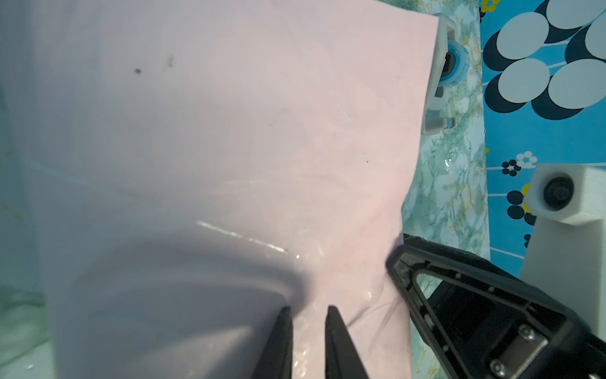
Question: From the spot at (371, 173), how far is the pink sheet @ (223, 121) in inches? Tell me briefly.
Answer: Straight-line distance, the spot at (371, 173) to the pink sheet @ (223, 121): 2.5 inches.

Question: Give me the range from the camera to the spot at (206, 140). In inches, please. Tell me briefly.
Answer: The camera sees the spot at (206, 140) at a depth of 2.7 inches.

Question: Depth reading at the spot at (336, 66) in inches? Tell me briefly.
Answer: Relative to the camera, the spot at (336, 66) sits at a depth of 3.4 inches.

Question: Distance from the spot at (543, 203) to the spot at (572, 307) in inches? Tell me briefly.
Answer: distance from the spot at (572, 307) to the spot at (543, 203) is roughly 2.1 inches

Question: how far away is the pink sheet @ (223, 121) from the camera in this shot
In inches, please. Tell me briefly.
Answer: In this image, the depth of the pink sheet @ (223, 121) is roughly 2.7 inches.

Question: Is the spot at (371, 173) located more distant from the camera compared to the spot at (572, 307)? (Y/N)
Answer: N

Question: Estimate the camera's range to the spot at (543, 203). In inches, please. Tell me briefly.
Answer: The spot at (543, 203) lies at roughly 6.0 inches from the camera.

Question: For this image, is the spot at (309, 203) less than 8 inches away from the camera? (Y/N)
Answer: Y

